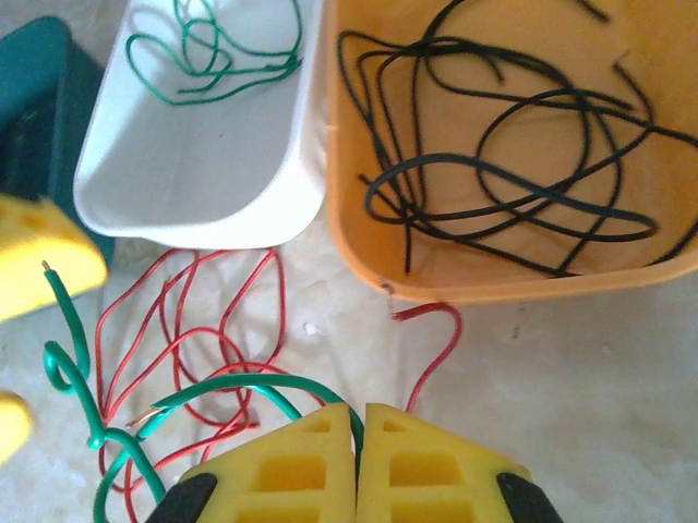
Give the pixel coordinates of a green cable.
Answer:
[202, 49]

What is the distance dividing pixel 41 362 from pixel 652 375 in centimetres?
40.0

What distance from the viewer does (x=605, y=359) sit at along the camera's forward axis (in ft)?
0.649

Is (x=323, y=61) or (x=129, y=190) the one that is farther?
(x=129, y=190)

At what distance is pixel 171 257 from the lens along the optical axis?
312 millimetres

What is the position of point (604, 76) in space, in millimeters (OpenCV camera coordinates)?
(139, -103, 232)

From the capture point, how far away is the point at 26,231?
0.512ft

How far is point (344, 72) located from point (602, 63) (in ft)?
0.476

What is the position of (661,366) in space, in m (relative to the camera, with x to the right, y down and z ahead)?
(0.139, 0.045, 0.189)

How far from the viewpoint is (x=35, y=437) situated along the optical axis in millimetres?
310

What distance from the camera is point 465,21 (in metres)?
0.275

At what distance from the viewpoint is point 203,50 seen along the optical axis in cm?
35.6

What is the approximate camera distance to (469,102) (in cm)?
25.7

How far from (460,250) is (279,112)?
170mm

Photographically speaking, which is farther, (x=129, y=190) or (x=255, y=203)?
(x=129, y=190)

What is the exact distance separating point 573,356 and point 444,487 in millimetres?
171

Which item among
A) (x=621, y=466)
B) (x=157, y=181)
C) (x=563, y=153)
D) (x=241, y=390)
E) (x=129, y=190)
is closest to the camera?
(x=621, y=466)

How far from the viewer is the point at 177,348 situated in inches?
11.18
